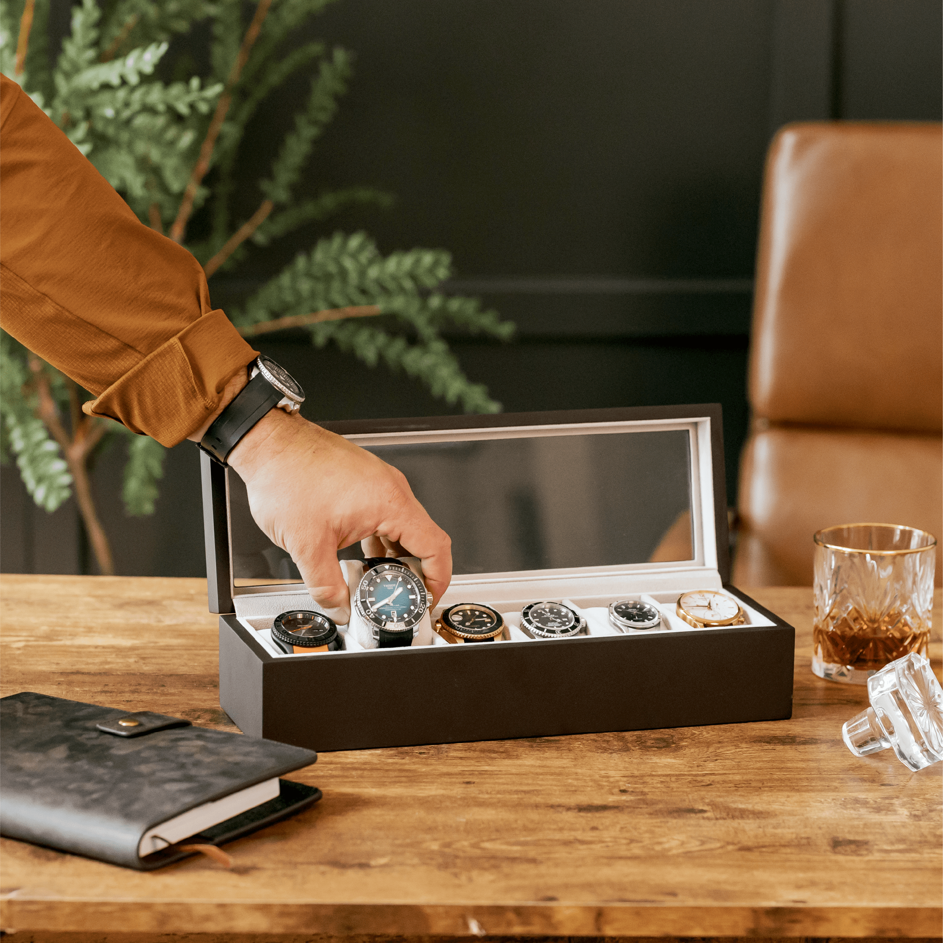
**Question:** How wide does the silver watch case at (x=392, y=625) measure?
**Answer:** 4.4 centimeters

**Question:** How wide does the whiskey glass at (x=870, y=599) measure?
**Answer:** 7.0 centimeters

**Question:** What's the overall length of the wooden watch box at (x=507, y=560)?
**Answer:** 29.5 centimeters

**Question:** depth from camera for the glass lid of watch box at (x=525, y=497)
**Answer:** 94.7 centimeters

